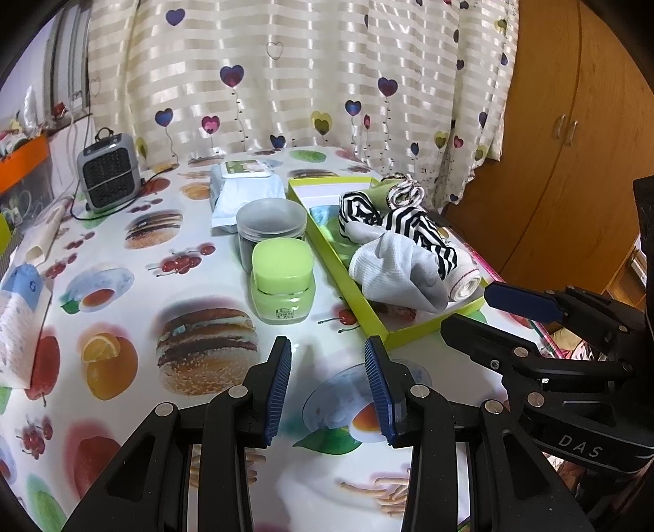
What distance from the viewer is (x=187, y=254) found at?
26.5 cm

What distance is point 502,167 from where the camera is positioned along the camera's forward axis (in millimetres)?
736

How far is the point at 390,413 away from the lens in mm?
71

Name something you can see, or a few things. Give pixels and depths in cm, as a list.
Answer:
- curtain (311,61): 47.3 cm
- jar (282,282): 17.9 cm
- tablecloth (135,287): 21.9 cm

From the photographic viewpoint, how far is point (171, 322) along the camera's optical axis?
19.9cm

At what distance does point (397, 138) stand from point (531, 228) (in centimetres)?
59.8

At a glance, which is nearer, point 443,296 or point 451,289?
point 443,296

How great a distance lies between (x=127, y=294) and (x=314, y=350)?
8.30 inches

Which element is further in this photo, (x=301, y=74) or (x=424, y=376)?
(x=301, y=74)

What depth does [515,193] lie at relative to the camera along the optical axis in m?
0.719

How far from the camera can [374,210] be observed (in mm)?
271

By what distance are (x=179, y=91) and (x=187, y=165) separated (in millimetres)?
195

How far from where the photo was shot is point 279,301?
0.623ft

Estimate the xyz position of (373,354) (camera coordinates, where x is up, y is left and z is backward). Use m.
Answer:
(-0.032, -0.020, -0.103)

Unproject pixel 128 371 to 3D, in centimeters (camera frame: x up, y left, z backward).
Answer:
(-8.0, 16.9, -15.5)

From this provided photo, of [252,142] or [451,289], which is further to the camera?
[252,142]

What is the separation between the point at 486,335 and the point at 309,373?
0.439 feet

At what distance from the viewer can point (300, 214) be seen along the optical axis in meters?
0.241
